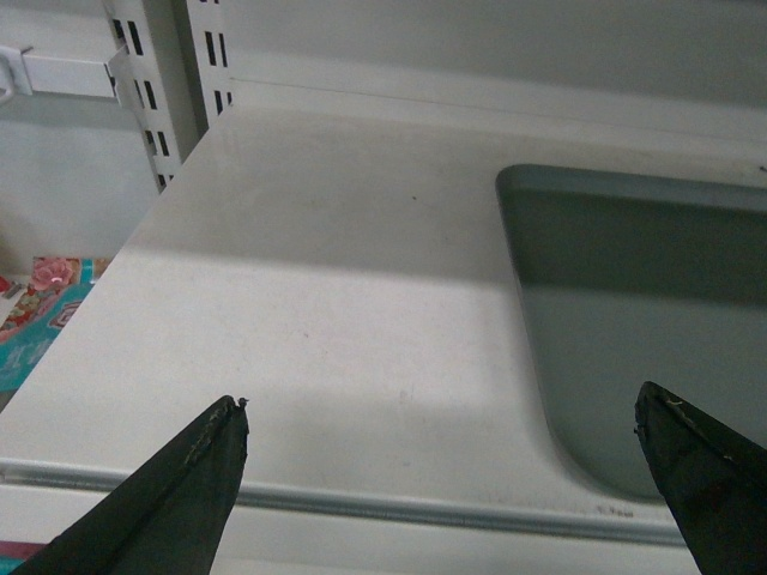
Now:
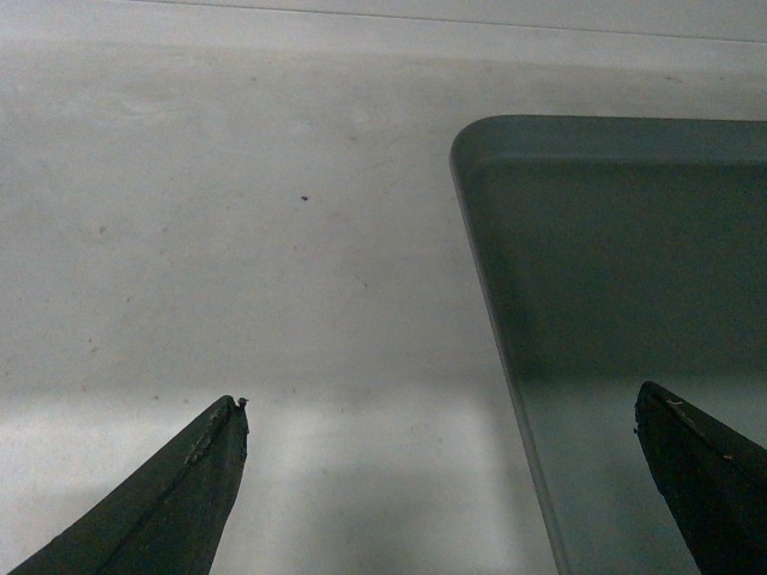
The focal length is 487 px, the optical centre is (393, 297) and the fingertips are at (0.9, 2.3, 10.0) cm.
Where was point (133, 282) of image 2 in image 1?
[331, 225]
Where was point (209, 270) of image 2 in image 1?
[367, 224]
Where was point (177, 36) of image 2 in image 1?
[338, 110]
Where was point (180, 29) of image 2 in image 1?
[340, 106]
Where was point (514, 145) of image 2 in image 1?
[533, 181]
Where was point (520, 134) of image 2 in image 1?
[536, 175]
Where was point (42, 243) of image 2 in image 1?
[285, 205]
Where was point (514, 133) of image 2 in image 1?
[533, 174]
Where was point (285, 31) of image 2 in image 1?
[401, 111]
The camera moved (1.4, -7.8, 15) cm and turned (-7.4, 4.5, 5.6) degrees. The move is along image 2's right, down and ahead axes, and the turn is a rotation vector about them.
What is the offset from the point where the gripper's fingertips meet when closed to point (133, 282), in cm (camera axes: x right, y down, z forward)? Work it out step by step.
Same point in image 1: (331, 225)
Lens distortion: small
Corrected for the turn = (331, 225) rotated by (7.4, -4.5, -5.6) degrees = (279, 166)
Parallax in x = 279 - 133 = 146 px
Pixels from centre = 279 - 393 = -114 px
Depth = (focal length * move right - pixels from centre * move ahead) / parallax = (487 * 1.4 - (-114) * 15) / 146 = (681.8 - (-1710)) / 146 = 2391.8 / 146 = 16.4 cm
Right of the camera = (x - centre x) * depth / focal length = (133 - 393) * 16.4 / 487 = -8.8 cm
Down from the camera = (y - centre y) * depth / focal length = (282 - 297) * 16.4 / 487 = -0.5 cm
From the fingertips = (right, down, depth) - fingertips = (-8.8, -0.5, 16.4) - (0.9, 2.3, 10.0) = (-9.7, -2.8, 6.4) cm
Would the fingertips close on that exact spot? no
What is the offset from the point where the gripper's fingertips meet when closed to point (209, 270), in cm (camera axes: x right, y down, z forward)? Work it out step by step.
Same point in image 1: (367, 224)
Lens distortion: small
Corrected for the turn = (367, 224) rotated by (7.4, -4.5, -5.6) degrees = (317, 162)
Parallax in x = 317 - 209 = 108 px
Pixels from centre = 317 - 393 = -76 px
Depth = (focal length * move right - pixels from centre * move ahead) / parallax = (487 * 1.4 - (-76) * 15) / 108 = (681.8 - (-1140)) / 108 = 1821.8 / 108 = 16.9 cm
Right of the camera = (x - centre x) * depth / focal length = (209 - 393) * 16.9 / 487 = -6.4 cm
Down from the camera = (y - centre y) * depth / focal length = (270 - 297) * 16.9 / 487 = -0.9 cm
From the fingertips = (right, down, depth) - fingertips = (-6.4, -0.9, 16.9) - (0.9, 2.3, 10.0) = (-7.3, -3.2, 6.9) cm
Would the fingertips close on that exact spot? no
